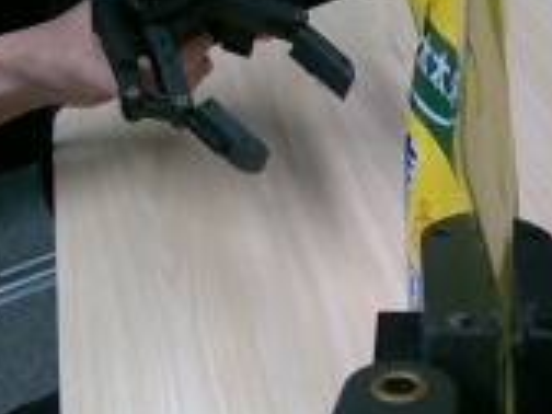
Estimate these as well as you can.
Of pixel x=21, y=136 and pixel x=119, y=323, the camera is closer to pixel x=119, y=323.
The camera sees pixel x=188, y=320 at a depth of 15.9 in.
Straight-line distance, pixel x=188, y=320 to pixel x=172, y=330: 0.4 in.
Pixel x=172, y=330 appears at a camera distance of 15.9 in.
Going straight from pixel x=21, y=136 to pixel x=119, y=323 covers 40.8 in.
